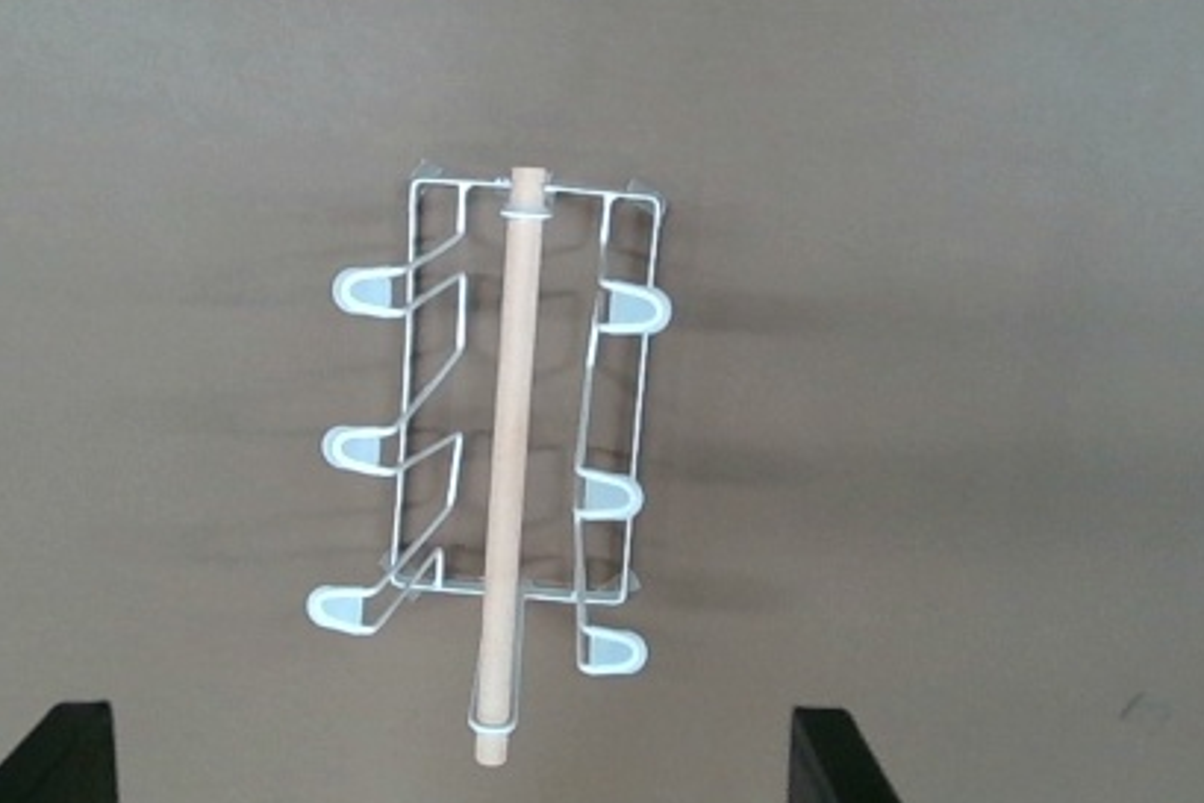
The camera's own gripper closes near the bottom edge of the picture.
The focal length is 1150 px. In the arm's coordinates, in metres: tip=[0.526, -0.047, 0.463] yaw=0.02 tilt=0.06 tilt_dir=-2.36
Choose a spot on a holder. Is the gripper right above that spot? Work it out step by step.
Holder: pixel (501, 454)
Going straight down, the gripper lands at: (531, 404)
Offset right in the picture: about -0.012 m
Offset up in the picture: about -0.020 m
Picture right, in the arm's axes = (cos(yaw), sin(yaw)) = (cos(0.02), sin(0.02)) = (1.000, 0.020)
Picture up, in the arm's axes = (-sin(yaw), cos(yaw)) = (-0.020, 1.000)
Move = offset right * picture right + offset up * picture up = -0.012 * (1.000, 0.020) + (-0.020) * (-0.020, 1.000) = (-0.012, -0.020) m
New position = tip + move = (0.526, -0.047) + (-0.012, -0.020) = (0.514, -0.067) m
Distance to move = sqrt((-0.012)^2 + (-0.020)^2) = 0.023 m
Lined up (within 0.02 m)? 0.023 >= 0.02, so no
